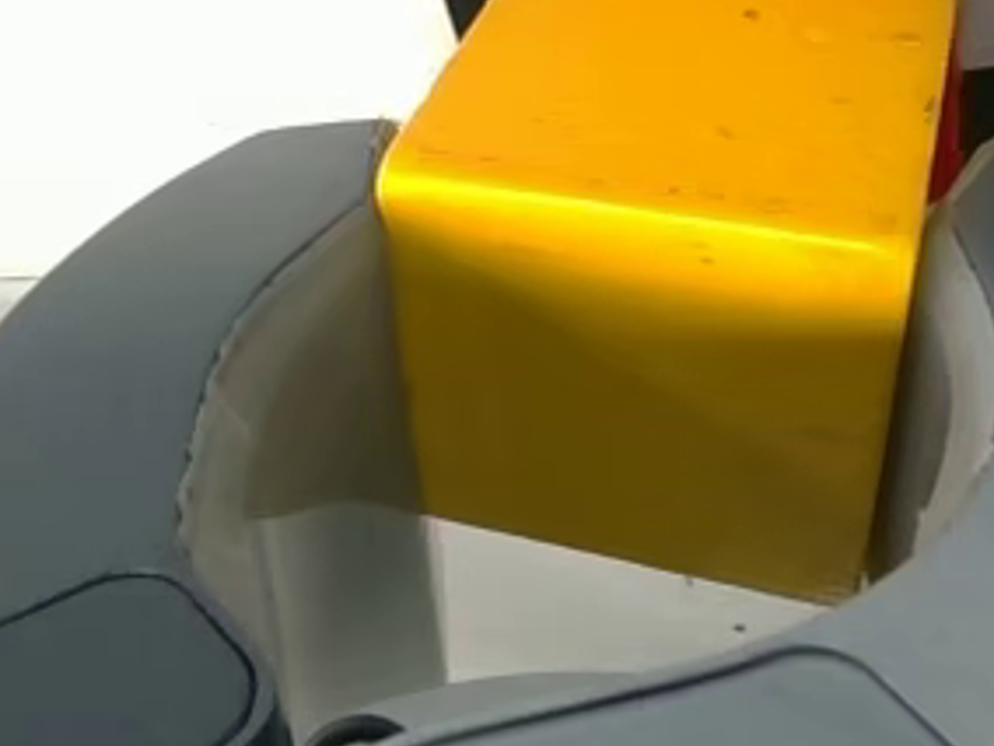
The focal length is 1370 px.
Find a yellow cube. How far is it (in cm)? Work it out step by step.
Pixel: (652, 183)
Opposite edges: (381, 209), (906, 297)
Size in the image = √((906 - 381)² + (297 - 209)²) = 532 px
True size ≈ 4.0 cm
Distance from the camera = focal length · true size / size in the image = 1370 · 4.0 / 532 = 10.3 cm
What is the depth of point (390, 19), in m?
0.20
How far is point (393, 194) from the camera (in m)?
0.11
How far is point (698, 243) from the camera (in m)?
0.10
